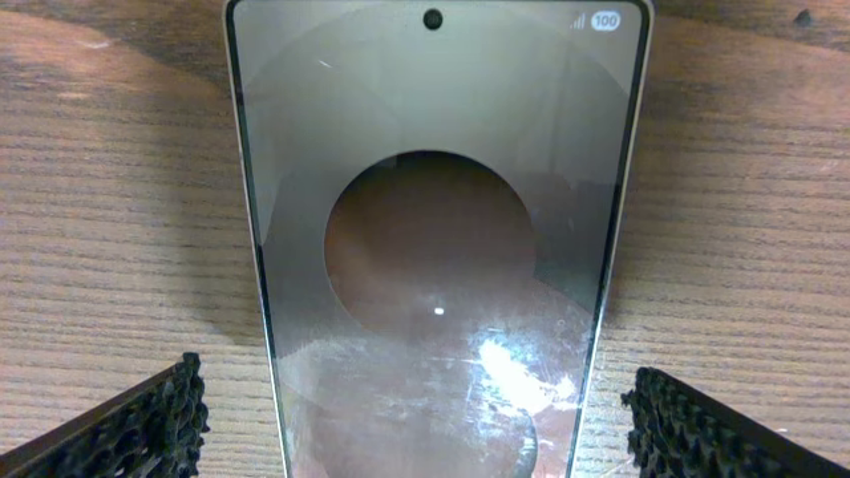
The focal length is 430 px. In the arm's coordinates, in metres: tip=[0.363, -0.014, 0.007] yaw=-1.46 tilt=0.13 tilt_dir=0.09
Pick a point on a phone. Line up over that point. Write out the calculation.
Phone: pixel (438, 113)
Where the gripper would land: (424, 366)
Offset right in the image: about 0.003 m
Offset up in the image: about 0.059 m
Image right, in the arm's axes = (cos(yaw), sin(yaw)) = (cos(-1.46), sin(-1.46)) = (0.111, -0.994)
Image up, in the arm's axes = (-sin(yaw), cos(yaw)) = (0.994, 0.111)
Move = offset right * image right + offset up * image up = 0.003 * (0.111, -0.994) + 0.059 * (0.994, 0.111) = (0.059, 0.004) m
Target = tip + move = (0.363, -0.014) + (0.059, 0.004) = (0.422, -0.010) m
Length of the move = sqrt(0.059^2 + 0.004^2) = 0.059 m
Lined up before the move (within 0.02 m)? 0.059 >= 0.02, so no
